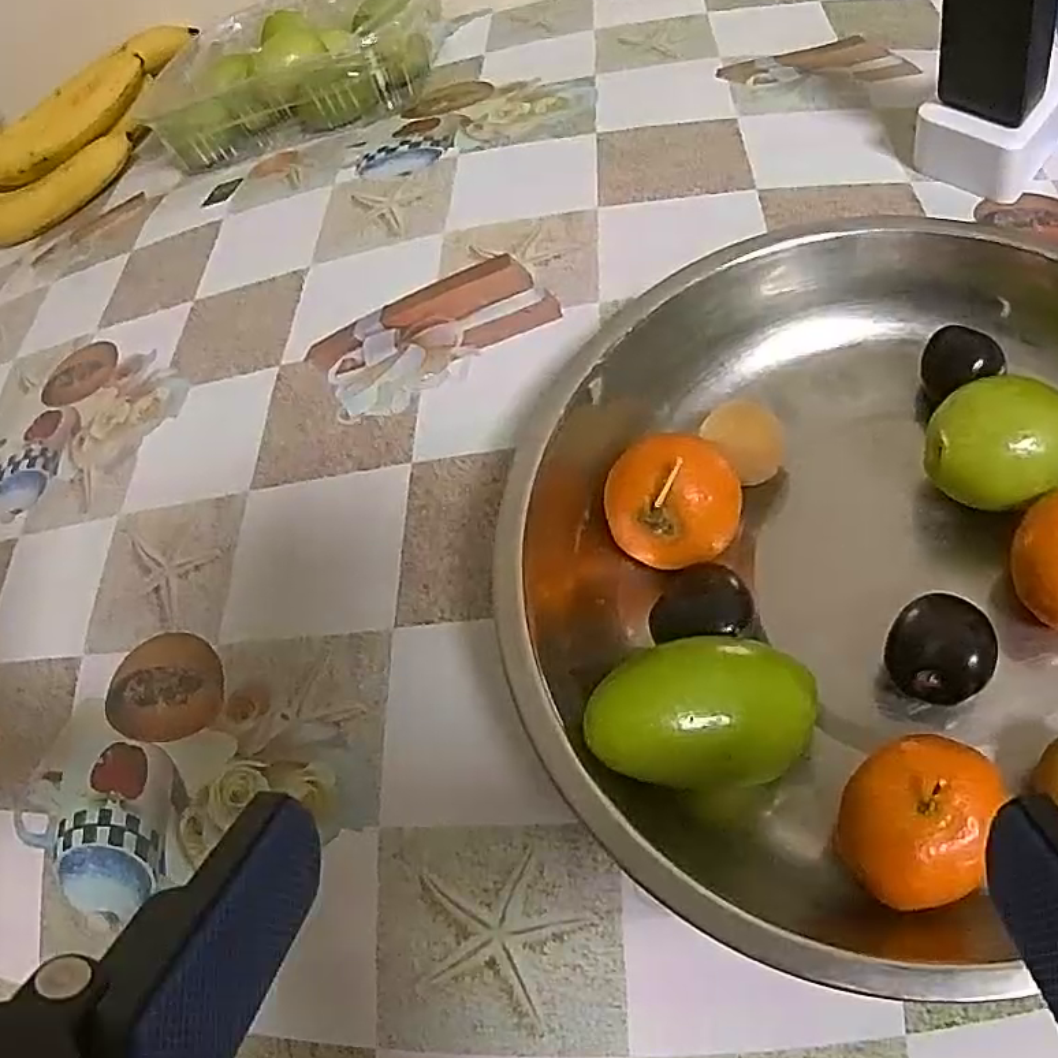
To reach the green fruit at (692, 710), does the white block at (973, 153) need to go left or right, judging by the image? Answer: left
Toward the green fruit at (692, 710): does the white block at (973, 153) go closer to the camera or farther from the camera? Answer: closer
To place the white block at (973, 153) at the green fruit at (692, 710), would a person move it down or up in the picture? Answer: down
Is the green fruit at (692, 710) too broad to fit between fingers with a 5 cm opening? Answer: no
